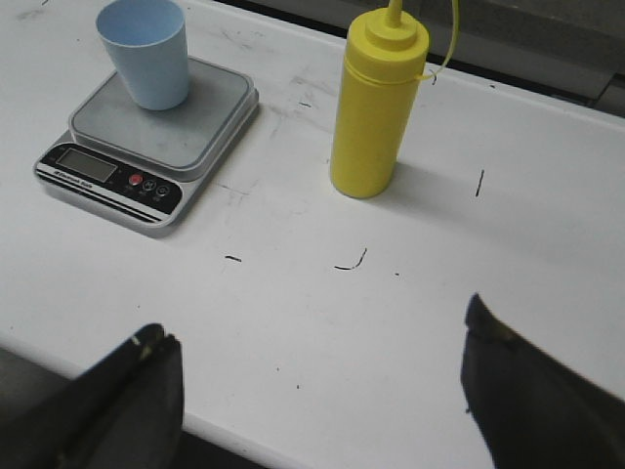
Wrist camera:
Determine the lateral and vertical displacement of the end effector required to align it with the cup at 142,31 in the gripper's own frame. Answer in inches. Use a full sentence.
The alignment correction needed for the cup at 142,31 in the end effector's frame is 6.4 inches left and 3.1 inches up.

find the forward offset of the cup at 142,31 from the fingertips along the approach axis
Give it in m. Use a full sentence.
Depth-wise, along the approach, the cup at 142,31 lies in front of the fingers by 0.386 metres.

